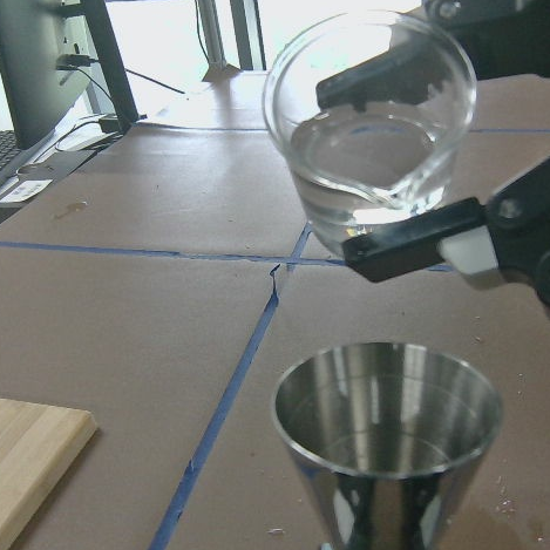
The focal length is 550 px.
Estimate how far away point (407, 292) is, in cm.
52.1
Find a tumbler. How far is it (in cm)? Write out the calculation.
Position in the image: (368, 128)
Endpoints: (285, 160), (471, 67)
Span in pixels = sqrt((471 - 285)^2 + (160 - 67)^2) = 208 px
True span ≈ 5.3 cm
Depth = focal length * true span / span in pixels = 550 * 5.3 / 208 = 14.0 cm
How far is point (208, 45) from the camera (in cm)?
124.8
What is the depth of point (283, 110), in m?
0.141
